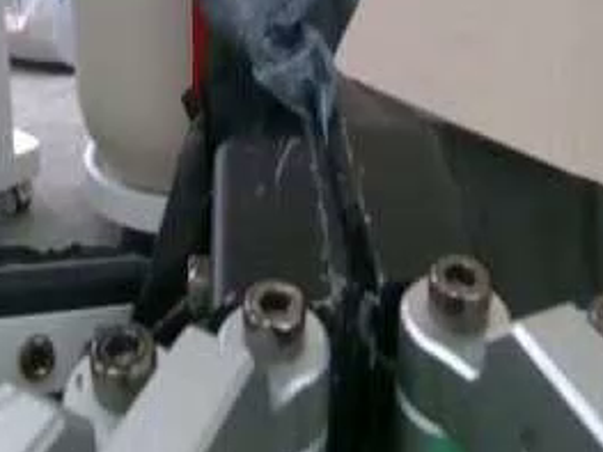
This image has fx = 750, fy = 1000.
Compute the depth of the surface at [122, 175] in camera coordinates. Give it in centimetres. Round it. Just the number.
112
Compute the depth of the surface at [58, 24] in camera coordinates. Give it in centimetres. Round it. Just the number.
189
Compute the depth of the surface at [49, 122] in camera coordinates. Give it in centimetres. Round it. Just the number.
164
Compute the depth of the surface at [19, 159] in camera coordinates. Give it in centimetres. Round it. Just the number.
122
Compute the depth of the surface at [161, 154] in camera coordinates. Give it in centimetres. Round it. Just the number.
106
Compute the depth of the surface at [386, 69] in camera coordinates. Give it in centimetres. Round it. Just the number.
58
